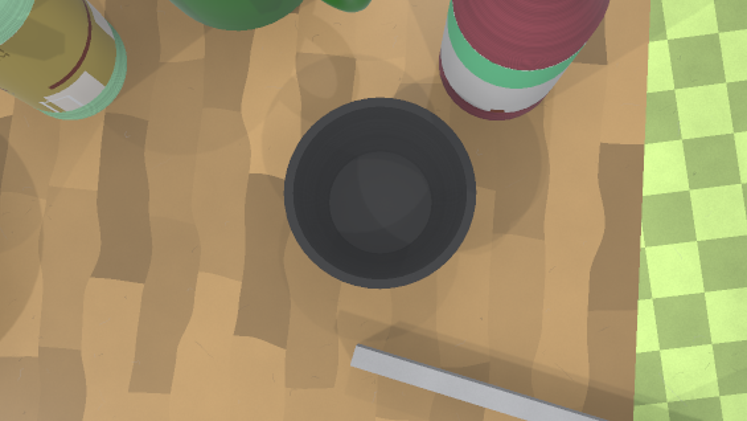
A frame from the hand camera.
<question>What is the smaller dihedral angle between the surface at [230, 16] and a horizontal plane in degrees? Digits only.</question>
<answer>85</answer>
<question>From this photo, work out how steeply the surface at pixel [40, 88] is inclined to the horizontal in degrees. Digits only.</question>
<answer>90</answer>
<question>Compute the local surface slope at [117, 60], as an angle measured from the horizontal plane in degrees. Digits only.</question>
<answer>89</answer>
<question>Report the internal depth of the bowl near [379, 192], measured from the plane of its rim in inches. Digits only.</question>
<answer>1</answer>
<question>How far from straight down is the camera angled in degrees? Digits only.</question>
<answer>7</answer>
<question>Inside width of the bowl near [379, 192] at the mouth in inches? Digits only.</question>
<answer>3</answer>
